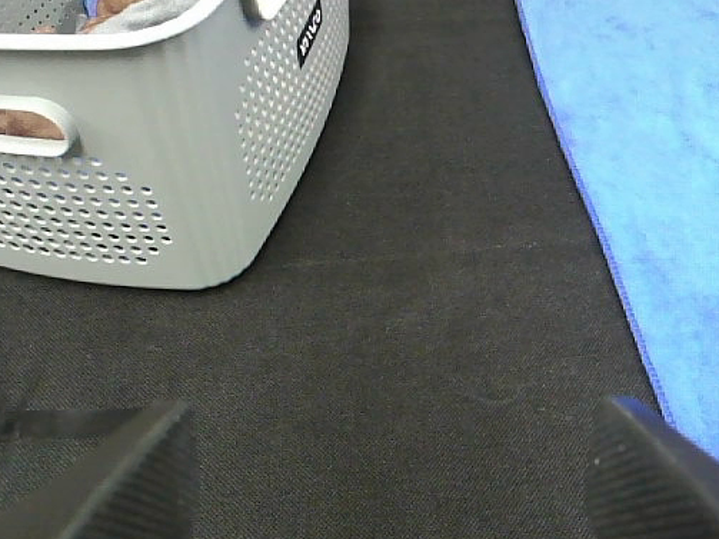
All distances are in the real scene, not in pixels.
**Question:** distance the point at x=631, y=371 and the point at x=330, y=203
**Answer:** 21.5 cm

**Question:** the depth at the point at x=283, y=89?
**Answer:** 41.2 cm

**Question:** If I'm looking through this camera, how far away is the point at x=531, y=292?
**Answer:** 41.7 cm

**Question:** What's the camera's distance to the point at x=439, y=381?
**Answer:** 37.9 cm

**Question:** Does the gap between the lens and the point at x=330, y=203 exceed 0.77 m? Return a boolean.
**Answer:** false

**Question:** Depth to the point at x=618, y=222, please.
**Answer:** 44.7 cm

